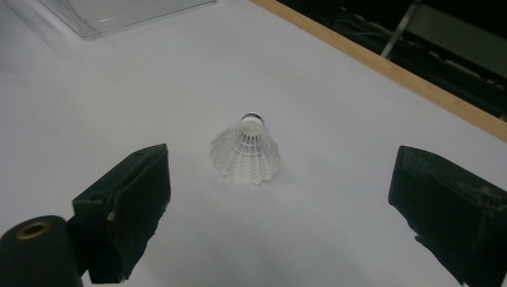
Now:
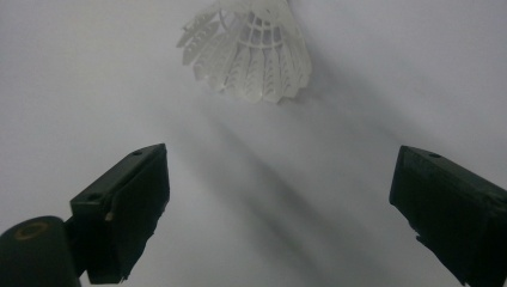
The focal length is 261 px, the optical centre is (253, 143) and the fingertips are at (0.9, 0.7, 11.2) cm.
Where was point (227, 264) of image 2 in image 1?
out of view
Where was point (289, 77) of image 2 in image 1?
[266, 169]
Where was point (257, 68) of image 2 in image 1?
[246, 165]
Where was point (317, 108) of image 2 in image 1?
[282, 189]
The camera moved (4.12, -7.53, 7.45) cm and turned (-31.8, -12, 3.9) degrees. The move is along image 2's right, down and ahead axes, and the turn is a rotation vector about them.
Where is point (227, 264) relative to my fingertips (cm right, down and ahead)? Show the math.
In image 1: out of view, so can't triangulate
Depth by eye ≈ 14.6 cm
Right of the camera = (x - centre x) · depth / focal length = (227 - 253) · 14.6 / 261 = -1.5 cm
Down from the camera = (y - centre y) · depth / focal length = (264 - 143) · 14.6 / 261 = 6.8 cm
From the fingertips = (right, down, depth) - fingertips = (-1.5, 6.8, 14.6) - (0.9, 0.7, 11.2) = (-2.4, 6.1, 3.4) cm
Would the fingertips close on that exact spot? no
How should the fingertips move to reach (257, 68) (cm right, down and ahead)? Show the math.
In image 1: (246, 165)
Lens distortion: small
Without the rotation = (246, 165) rotated by (31.8, 12, -3.9) degrees = (301, 7)
Shift in y = 7 - 68 = -61 px
Pixels from centre = 7 - 143 = -136 px
Depth = (focal length · move down - pixels from centre · move ahead) / shift = (261 · (-7.53) - (-136) · 7.45) / (-61) = (-1965.33 - (-1013.2)) / (-61) = -952.13 / (-61) = 15.6 cm
Right of the camera = (x - centre x) · depth / focal length = (257 - 253) · 15.6 / 261 = 0.2 cm
Down from the camera = (y - centre y) · depth / focal length = (68 - 143) · 15.6 / 261 = -4.5 cm
From the fingertips = (right, down, depth) - fingertips = (0.2, -4.5, 15.6) - (0.9, 0.7, 11.2) = (-0.7, -5.2, 4.4) cm
Would the fingertips close on that exact spot? no
